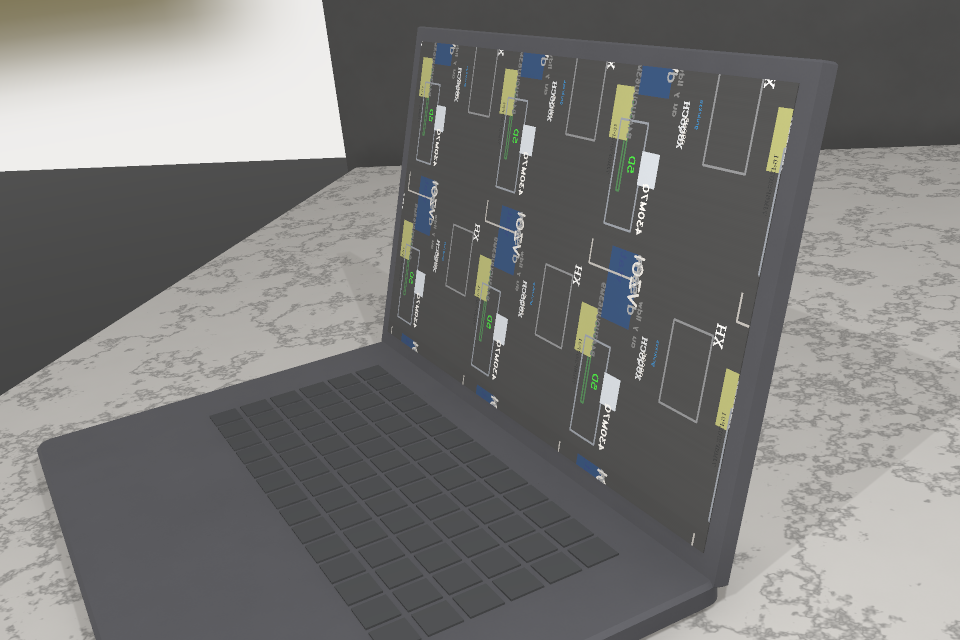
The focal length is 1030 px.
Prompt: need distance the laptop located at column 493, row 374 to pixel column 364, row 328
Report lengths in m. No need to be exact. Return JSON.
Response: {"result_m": 0.21}

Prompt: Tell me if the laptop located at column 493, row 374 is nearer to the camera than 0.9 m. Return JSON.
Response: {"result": true}

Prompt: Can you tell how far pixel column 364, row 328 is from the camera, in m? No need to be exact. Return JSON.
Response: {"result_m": 0.77}

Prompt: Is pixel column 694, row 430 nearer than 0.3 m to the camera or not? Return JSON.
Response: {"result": false}

